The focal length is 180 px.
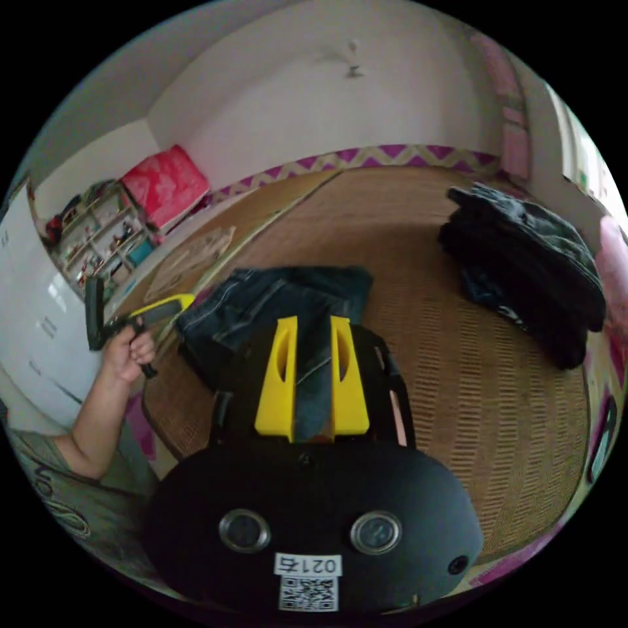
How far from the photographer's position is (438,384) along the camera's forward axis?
0.701 ft

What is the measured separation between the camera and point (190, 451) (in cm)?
24.2

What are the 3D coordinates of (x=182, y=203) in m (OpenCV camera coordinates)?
(-1.752, -1.519, 1.787)

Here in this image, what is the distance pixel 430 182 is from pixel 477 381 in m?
1.135

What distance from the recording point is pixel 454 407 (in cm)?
18.7

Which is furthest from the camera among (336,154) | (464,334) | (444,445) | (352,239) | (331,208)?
(336,154)

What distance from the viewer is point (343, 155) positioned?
133.8 cm

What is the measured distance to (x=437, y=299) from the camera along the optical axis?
295 millimetres

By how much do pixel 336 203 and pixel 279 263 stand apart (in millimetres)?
479

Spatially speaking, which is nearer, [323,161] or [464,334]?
[464,334]

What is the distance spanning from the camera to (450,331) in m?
0.253

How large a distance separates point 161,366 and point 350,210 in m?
0.837

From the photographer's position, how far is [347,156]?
4.363 feet

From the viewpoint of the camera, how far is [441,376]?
21.9cm

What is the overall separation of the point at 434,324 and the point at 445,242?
18.9cm

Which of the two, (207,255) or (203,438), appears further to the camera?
(207,255)

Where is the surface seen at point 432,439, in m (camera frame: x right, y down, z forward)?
(0.145, 0.150, 0.173)

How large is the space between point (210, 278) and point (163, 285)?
0.975 feet

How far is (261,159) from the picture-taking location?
1.566 metres

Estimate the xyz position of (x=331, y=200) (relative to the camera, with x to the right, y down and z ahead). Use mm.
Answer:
(76, -569, 791)

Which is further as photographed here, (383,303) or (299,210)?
(299,210)

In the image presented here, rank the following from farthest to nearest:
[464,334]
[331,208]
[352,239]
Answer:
[331,208], [352,239], [464,334]

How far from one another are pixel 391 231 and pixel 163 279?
958mm
